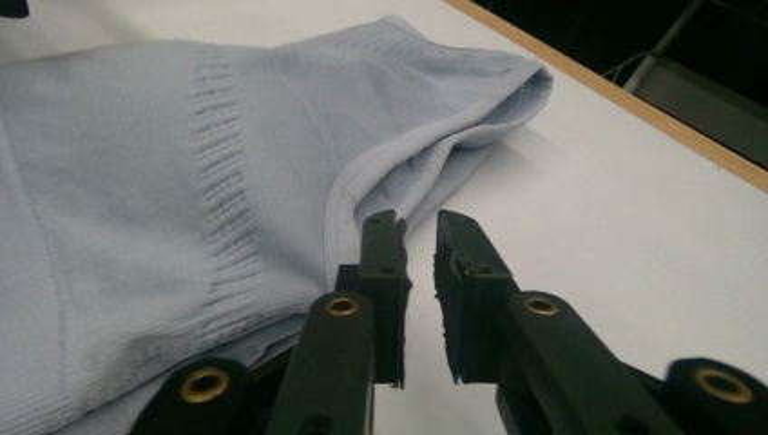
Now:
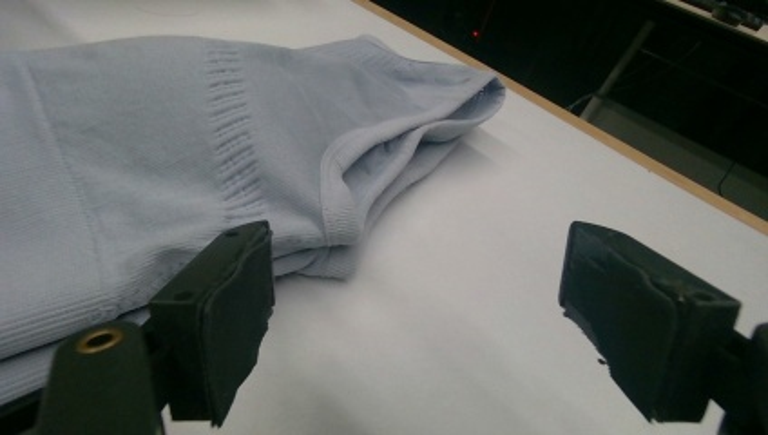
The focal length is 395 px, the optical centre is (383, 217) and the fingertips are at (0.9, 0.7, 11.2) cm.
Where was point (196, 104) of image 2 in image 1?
[179, 138]
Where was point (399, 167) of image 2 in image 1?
[423, 191]
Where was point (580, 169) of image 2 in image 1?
[635, 170]
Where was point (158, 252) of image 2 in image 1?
[128, 341]
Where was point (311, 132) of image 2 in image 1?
[317, 161]
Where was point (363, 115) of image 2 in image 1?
[382, 125]
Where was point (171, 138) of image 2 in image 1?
[151, 181]
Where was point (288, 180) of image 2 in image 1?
[287, 233]
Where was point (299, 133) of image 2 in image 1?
[303, 165]
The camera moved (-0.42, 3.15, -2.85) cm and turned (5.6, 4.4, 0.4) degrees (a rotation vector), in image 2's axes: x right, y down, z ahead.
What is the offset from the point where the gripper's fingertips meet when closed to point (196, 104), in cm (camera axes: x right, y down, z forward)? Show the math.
In image 1: (179, 138)
Lens distortion: small
With the camera's turn undone = (179, 138) rotated by (-5.6, -4.4, -0.4) degrees = (142, 177)
Shift in y = 177 - 104 = 73 px
Pixels from centre = 177 - 217 = -40 px
Depth = (focal length * move down - pixels from centre * move ahead) / shift = (395 * 3.15 - (-40) * (-2.85)) / 73 = (1244.25 - 114) / 73 = 1130.25 / 73 = 15.5 cm
Right of the camera = (x - centre x) * depth / focal length = (196 - 383) * 15.5 / 395 = -7.3 cm
Down from the camera = (y - centre y) * depth / focal length = (104 - 217) * 15.5 / 395 = -4.4 cm
From the fingertips = (right, down, depth) - fingertips = (-7.3, -4.4, 15.5) - (0.9, 0.7, 11.2) = (-8.2, -5.1, 4.3) cm
Between the fingers? no
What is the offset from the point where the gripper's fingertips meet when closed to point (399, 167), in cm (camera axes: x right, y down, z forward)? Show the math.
In image 1: (423, 191)
Lens distortion: small
With the camera's turn undone = (423, 191) rotated by (-5.6, -4.4, -0.4) degrees = (392, 230)
Shift in y = 230 - 167 = 63 px
Pixels from centre = 230 - 217 = 13 px
Depth = (focal length * move down - pixels from centre * move ahead) / shift = (395 * 3.15 - 13 * (-2.85)) / 63 = (1244.25 - (-37.05)) / 63 = 1281.3 / 63 = 20.3 cm
Right of the camera = (x - centre x) * depth / focal length = (399 - 383) * 20.3 / 395 = 0.8 cm
Down from the camera = (y - centre y) * depth / focal length = (167 - 217) * 20.3 / 395 = -2.6 cm
From the fingertips = (right, down, depth) - fingertips = (0.8, -2.6, 20.3) - (0.9, 0.7, 11.2) = (-0.1, -3.3, 9.1) cm
Between the fingers? no
